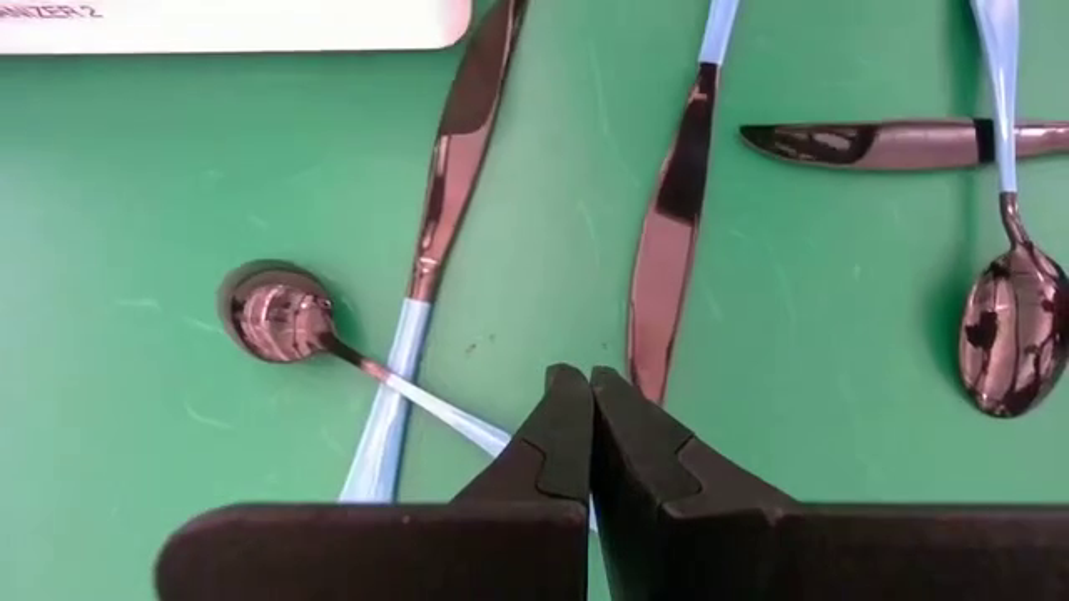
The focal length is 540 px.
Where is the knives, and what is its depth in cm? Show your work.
Location: (678, 199)
Edges: (656, 193), (700, 202)
Size in the image = √((700 − 656)² + (202 − 193)²) = 45 px
True size ≈ 1.6 cm
Distance = focal length × true size ÷ size in the image = 540 × 1.6 ÷ 45 = 19.2 cm
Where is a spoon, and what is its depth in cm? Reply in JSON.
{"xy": [274, 318], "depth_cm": 18.7}
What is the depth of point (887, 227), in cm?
18.9
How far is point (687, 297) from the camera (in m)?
0.19
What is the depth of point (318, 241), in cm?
19.9
